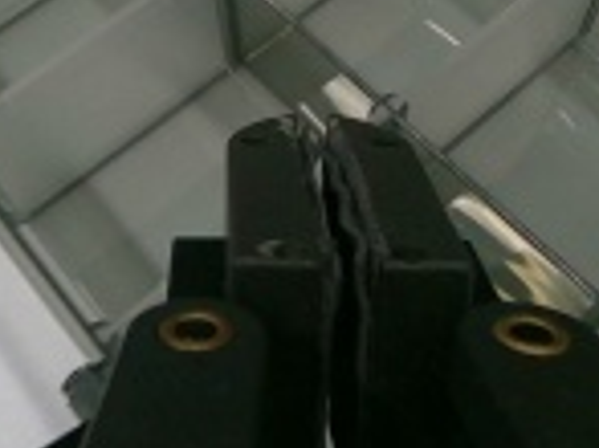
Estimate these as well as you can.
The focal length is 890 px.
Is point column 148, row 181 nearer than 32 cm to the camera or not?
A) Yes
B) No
A
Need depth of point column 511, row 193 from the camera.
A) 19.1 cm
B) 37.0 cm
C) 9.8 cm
A
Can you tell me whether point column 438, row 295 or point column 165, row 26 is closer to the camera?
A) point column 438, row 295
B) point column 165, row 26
A
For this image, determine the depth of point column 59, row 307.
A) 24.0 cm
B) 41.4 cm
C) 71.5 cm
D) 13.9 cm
D
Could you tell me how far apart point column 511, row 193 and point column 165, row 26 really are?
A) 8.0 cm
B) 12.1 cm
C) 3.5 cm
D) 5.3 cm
A
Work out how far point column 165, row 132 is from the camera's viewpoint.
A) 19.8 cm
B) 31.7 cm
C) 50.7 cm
A
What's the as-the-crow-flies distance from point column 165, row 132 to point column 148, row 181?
1.2 cm
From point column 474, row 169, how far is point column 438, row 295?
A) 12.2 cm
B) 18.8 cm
A
